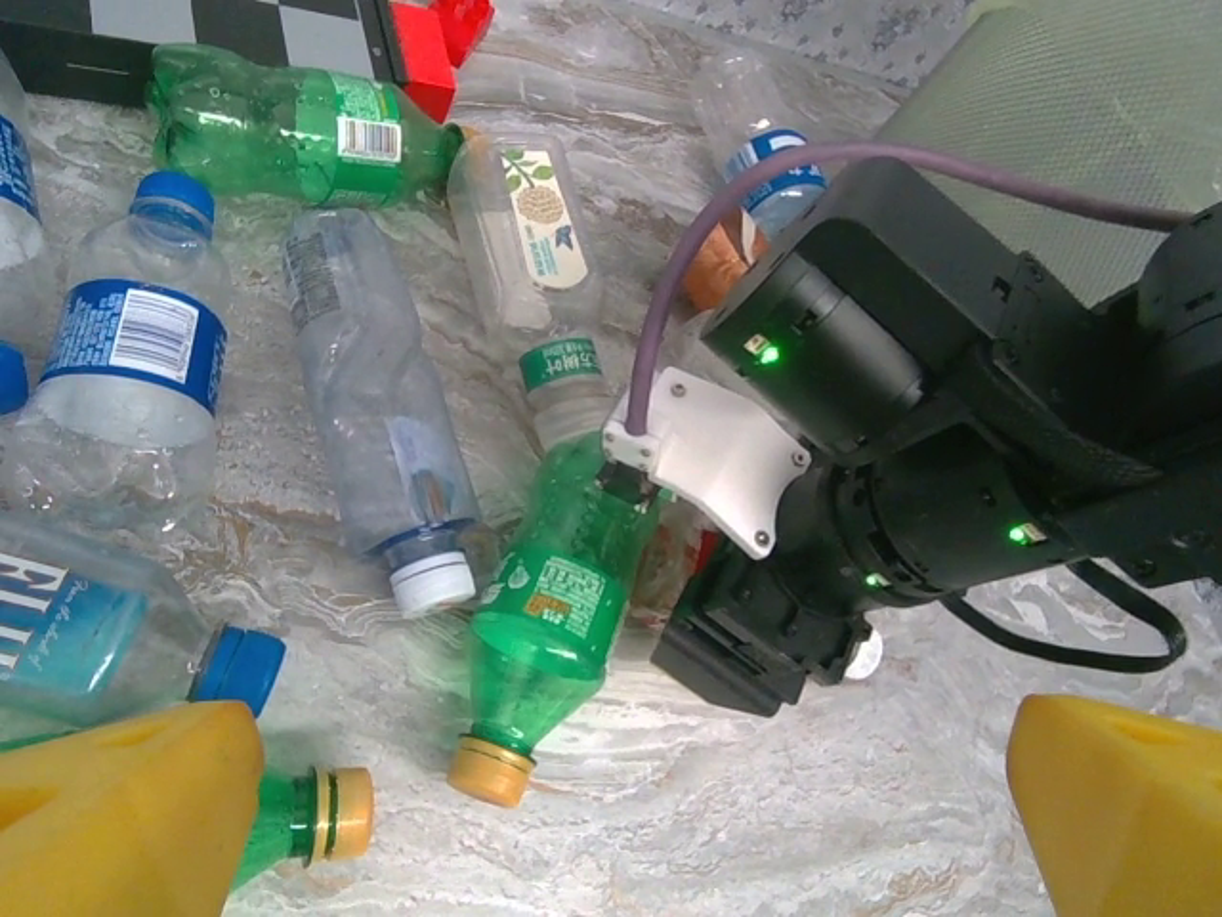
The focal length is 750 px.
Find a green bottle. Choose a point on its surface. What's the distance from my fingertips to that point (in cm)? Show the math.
Where the fingertips would meet: pixel (630, 741), depth ≈ 9.3 cm
Green bottle: pixel (312, 134), depth ≈ 33.9 cm
Ahead = object depth - fingertip depth = 33.9 - 9.3 = 24.6 cm
Right of the fingertips ≈ -14.2 cm
Down from the fingertips ≈ -18.3 cm
Distance = √(ahead² + right² + down²) = √(24.6² + (-14.2)² + (-18.3)²) = 33.8 cm
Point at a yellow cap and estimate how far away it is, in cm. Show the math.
Pixel: (489, 772)
Edge pixels: (452, 758), (525, 787)
Size in the image = √((525 - 452)² + (787 - 758)²) = 79 px
True size ≈ 3.0 cm
Depth = focal length · true size / size in the image = 750 · 3.0 / 79 = 28.5 cm
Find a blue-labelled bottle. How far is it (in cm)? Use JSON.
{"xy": [401, 482], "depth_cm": 30.0}
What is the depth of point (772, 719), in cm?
39.2
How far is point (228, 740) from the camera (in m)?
0.087
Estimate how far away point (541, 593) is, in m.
0.300
